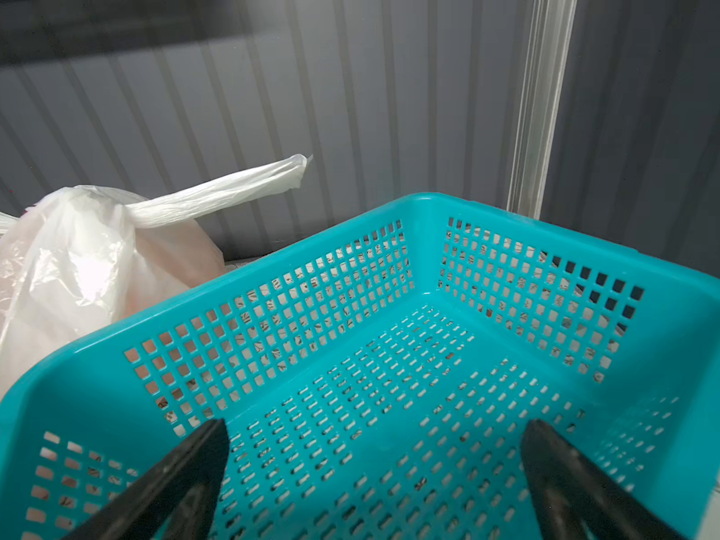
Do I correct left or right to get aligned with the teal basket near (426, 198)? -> Right.
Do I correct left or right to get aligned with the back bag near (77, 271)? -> Left.
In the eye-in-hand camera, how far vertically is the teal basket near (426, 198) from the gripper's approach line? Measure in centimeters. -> Up 0.8 cm.
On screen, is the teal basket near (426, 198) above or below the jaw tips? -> Above.
